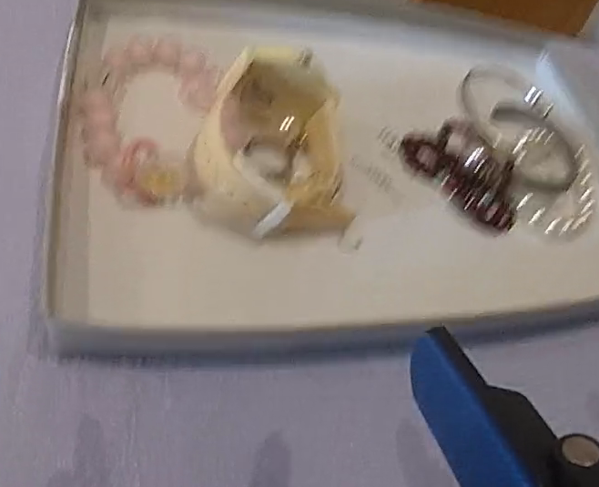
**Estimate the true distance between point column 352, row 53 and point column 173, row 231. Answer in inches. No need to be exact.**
The direct distance between point column 352, row 53 and point column 173, row 231 works out to 6 in.

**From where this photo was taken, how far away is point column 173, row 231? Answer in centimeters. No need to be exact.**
From the lens, point column 173, row 231 is about 20 cm away.

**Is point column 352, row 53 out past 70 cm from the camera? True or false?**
False.

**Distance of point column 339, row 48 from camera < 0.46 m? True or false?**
True.

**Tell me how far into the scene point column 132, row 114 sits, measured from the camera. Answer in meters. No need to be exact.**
From where the picture was taken, point column 132, row 114 is about 0.23 m away.

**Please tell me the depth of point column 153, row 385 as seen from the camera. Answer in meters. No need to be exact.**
From where the picture was taken, point column 153, row 385 is about 0.17 m away.

